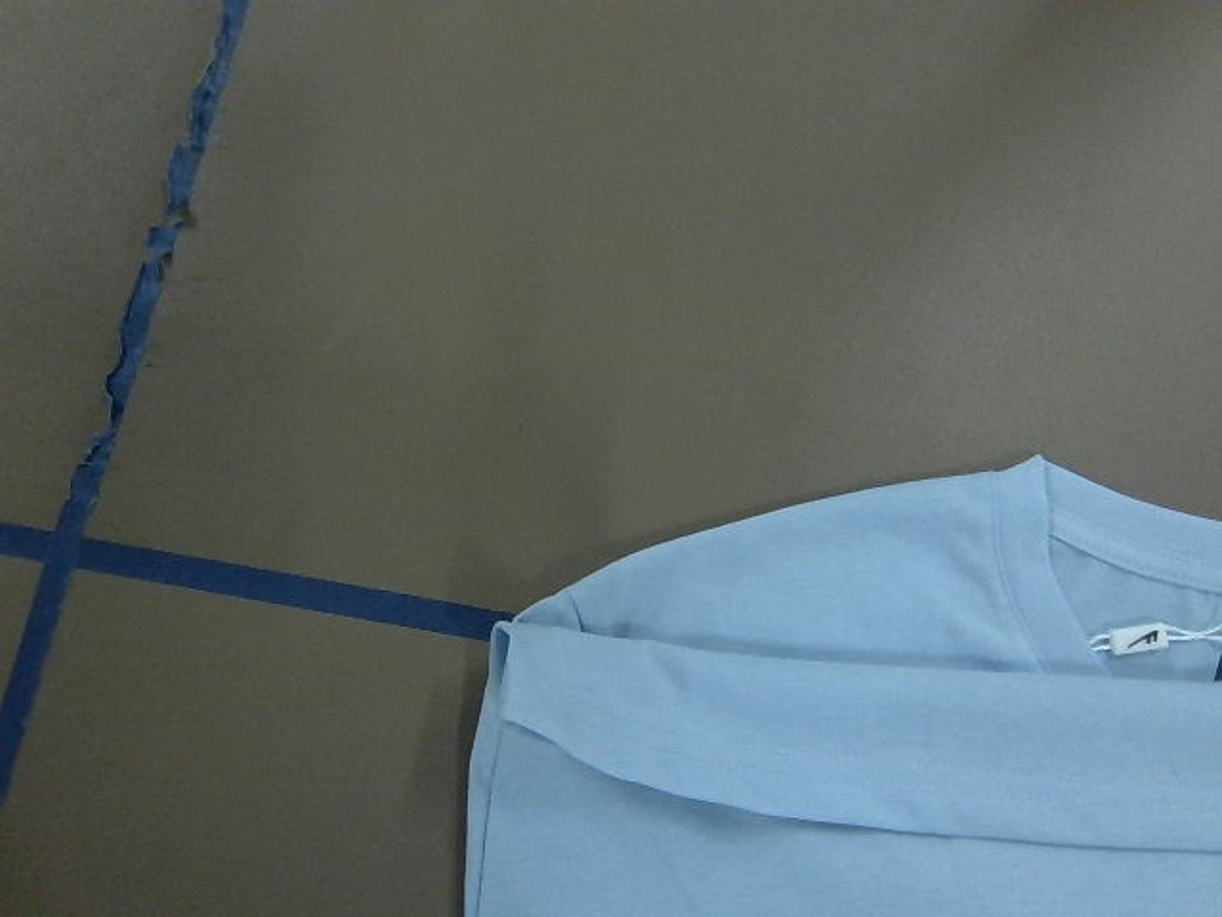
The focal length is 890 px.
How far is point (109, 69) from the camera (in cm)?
32.2
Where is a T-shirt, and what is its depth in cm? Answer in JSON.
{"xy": [846, 705], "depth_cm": 27.8}
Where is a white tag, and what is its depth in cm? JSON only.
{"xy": [1138, 639], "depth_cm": 28.7}
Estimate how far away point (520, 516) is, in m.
0.29
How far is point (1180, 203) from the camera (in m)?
0.33
